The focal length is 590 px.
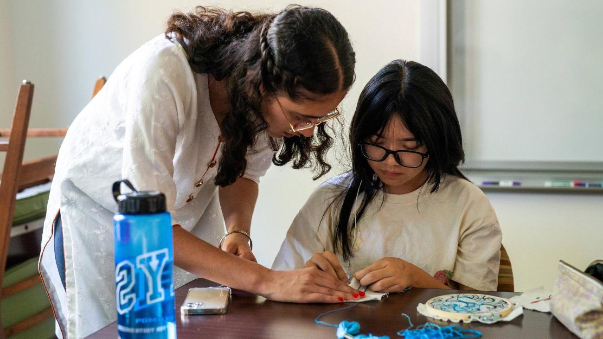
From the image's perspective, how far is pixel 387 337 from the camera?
0.79 meters

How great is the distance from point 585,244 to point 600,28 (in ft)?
2.37

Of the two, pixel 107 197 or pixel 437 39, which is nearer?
pixel 107 197

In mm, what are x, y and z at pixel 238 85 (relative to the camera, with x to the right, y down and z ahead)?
(-114, -152, 1056)

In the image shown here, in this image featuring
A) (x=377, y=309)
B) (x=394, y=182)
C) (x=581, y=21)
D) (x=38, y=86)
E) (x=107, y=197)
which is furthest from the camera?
(x=38, y=86)

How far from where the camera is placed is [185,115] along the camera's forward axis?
3.66 feet

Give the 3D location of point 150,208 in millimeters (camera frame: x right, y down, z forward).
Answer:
(-156, 41, 608)

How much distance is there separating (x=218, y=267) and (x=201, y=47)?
41 centimetres

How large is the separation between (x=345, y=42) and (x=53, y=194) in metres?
0.73

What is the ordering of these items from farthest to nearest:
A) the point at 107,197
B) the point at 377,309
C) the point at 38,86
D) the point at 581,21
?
1. the point at 38,86
2. the point at 581,21
3. the point at 107,197
4. the point at 377,309

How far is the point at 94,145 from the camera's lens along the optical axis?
120cm

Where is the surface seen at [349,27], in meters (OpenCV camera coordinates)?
(0.19, -0.55, 2.28)

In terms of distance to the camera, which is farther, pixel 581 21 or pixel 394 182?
pixel 581 21

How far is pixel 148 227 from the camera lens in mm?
608

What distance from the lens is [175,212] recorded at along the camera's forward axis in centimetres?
133

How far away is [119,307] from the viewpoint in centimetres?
62

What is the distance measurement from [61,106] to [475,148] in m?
1.85

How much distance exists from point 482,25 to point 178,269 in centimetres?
135

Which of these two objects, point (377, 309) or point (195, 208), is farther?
point (195, 208)

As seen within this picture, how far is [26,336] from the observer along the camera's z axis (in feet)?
7.01

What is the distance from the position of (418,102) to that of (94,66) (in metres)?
1.80

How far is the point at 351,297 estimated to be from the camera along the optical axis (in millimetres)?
1007

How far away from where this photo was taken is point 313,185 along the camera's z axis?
2402 mm
